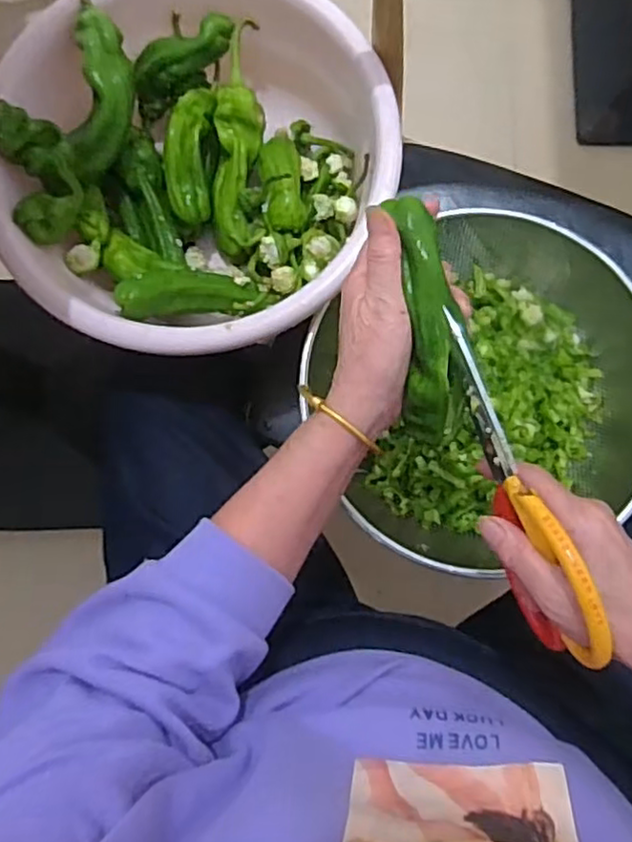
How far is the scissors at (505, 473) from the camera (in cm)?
37.1
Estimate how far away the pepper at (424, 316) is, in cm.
39.5
